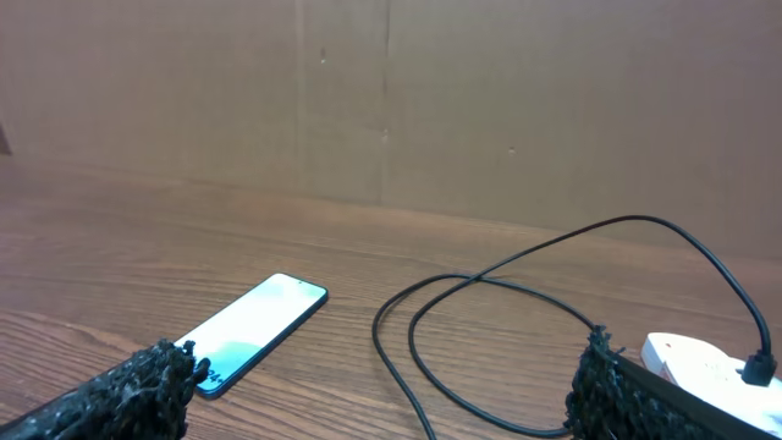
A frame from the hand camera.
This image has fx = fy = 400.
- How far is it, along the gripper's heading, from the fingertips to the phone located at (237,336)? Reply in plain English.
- The along-axis distance from the fingertips to the phone located at (237,336) works out to 209 millimetres.
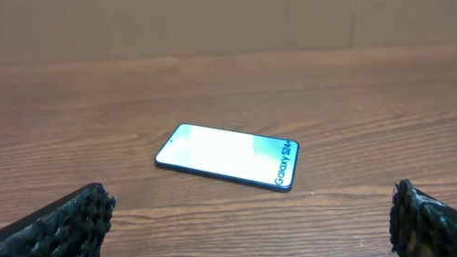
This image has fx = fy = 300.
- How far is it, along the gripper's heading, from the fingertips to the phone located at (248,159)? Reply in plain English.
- The along-axis distance from the fingertips to the phone located at (248,159) works out to 201 millimetres.
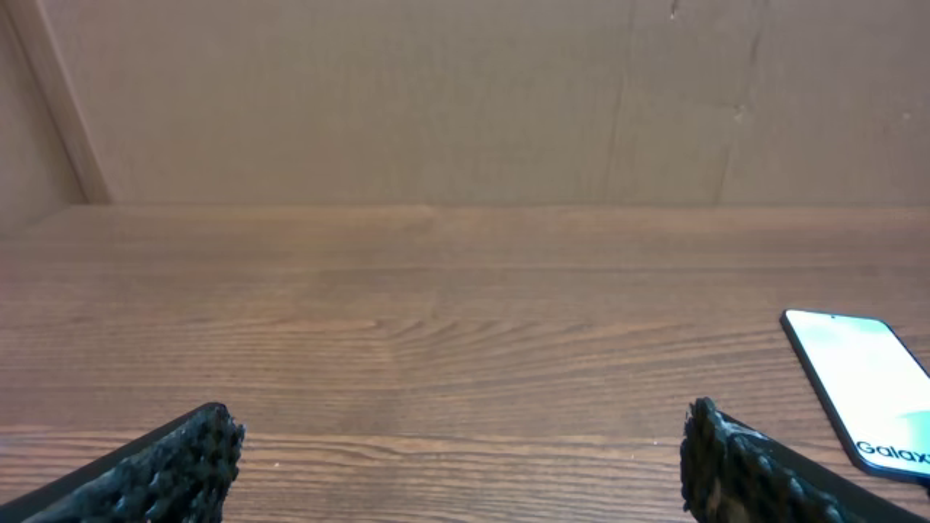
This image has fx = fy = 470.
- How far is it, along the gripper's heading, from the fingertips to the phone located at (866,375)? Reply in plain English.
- The along-axis distance from the fingertips to the phone located at (866,375) works out to 190 millimetres.
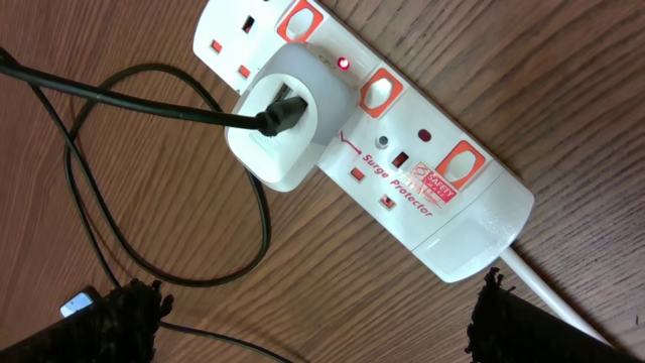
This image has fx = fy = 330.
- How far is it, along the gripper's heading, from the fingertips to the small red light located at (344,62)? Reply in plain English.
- The along-axis distance from the fingertips to the small red light located at (344,62) works out to 102 millimetres.
